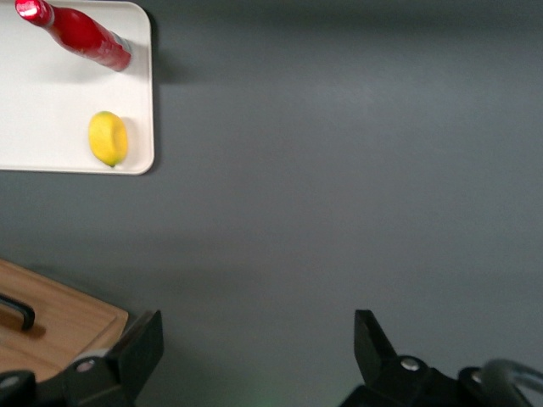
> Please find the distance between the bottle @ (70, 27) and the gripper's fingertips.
About 41.6 cm
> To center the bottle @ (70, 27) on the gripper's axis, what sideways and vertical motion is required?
23.3 cm to the left; 23.0 cm up
